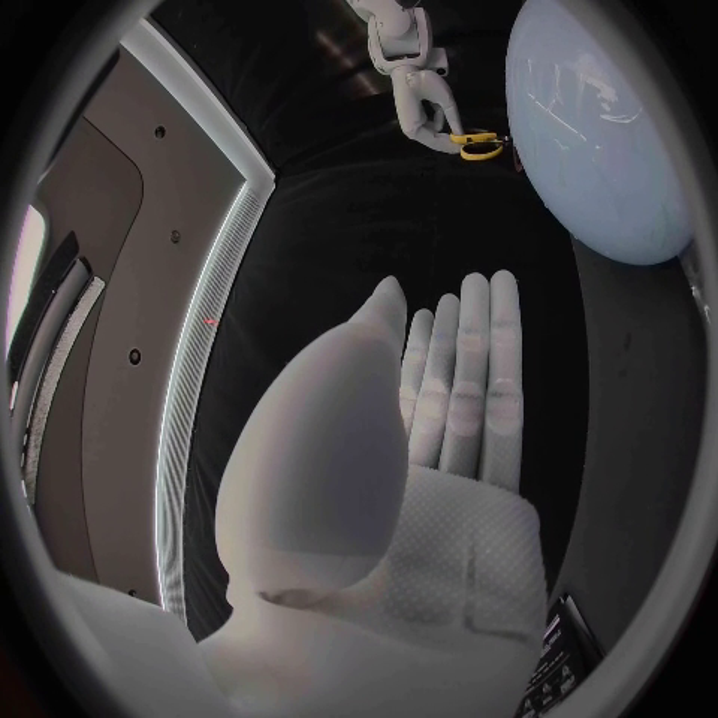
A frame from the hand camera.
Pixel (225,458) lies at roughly 88cm from the camera.
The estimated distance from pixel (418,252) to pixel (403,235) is 10cm.
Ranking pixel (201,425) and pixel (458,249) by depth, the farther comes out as pixel (201,425).
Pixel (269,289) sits 102cm from the camera.
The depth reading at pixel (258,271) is 112cm.
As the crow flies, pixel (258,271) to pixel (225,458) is 90cm.
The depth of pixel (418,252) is 69cm.
